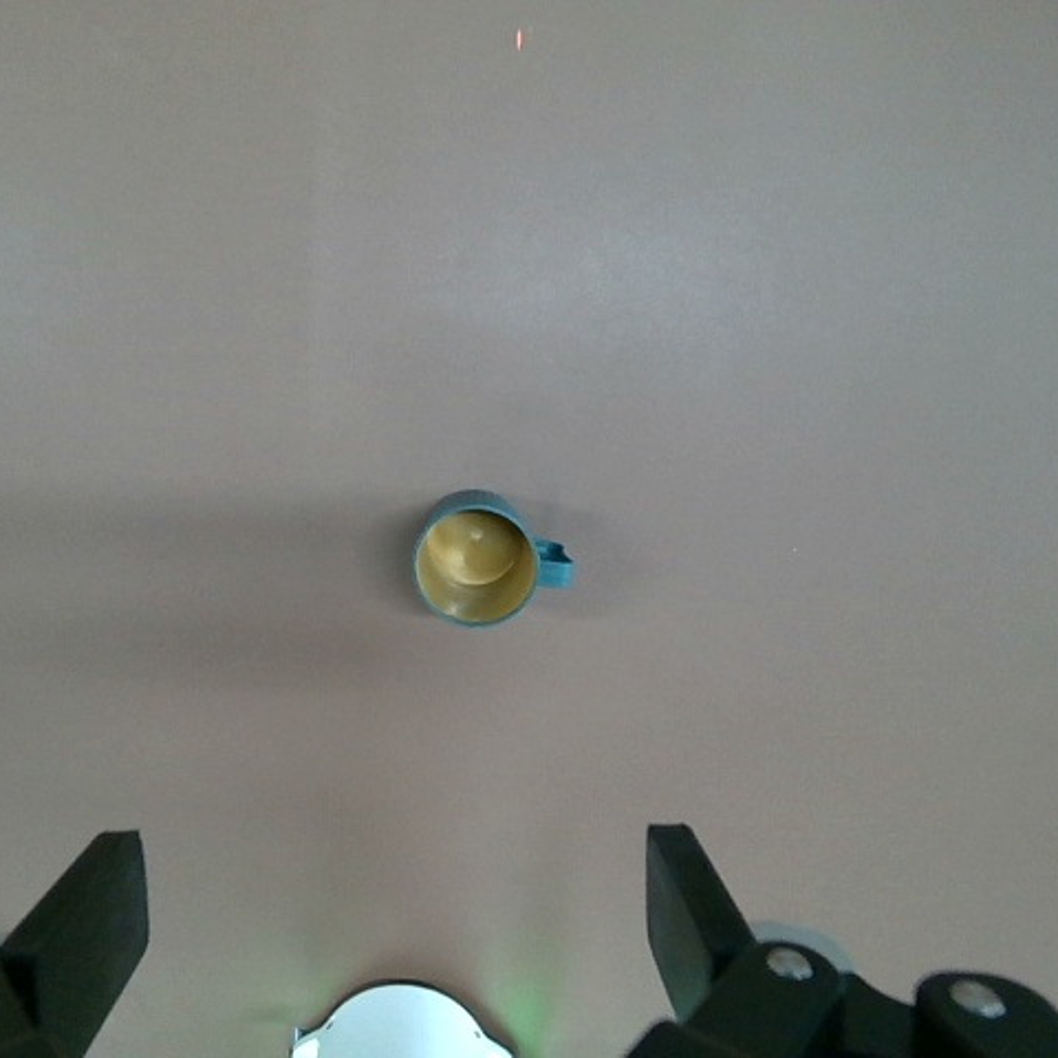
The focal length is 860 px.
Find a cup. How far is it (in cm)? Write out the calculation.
Pixel: (479, 563)
Opposite edges: (449, 494), (515, 614)
Size in the image = √((515 − 449)² + (614 − 494)²) = 137 px
True size ≈ 9.8 cm
Depth = focal length × true size / size in the image = 860 × 9.8 / 137 = 61.5 cm
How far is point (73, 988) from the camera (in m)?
0.122
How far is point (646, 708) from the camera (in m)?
0.666
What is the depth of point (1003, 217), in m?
0.592
